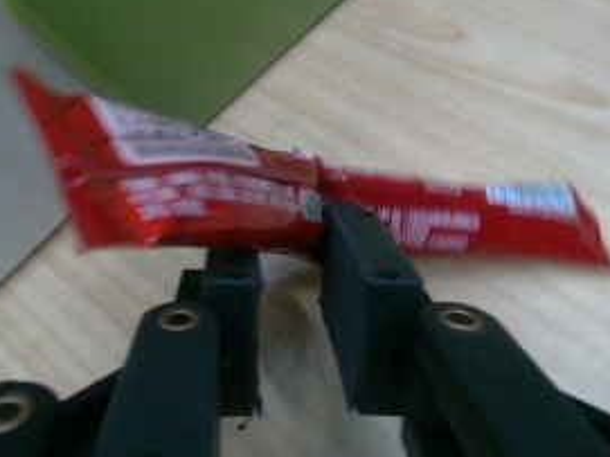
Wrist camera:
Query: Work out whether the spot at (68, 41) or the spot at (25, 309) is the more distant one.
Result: spot at (25, 309)
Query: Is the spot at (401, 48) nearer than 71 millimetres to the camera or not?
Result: No.
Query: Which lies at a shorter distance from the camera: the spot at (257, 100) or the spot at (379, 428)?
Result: spot at (379, 428)
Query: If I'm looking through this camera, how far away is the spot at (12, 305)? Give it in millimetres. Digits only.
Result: 111
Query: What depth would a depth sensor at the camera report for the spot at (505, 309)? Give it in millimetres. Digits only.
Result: 127
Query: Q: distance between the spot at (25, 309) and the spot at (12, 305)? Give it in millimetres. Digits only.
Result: 4
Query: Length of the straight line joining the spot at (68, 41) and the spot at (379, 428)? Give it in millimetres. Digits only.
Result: 101
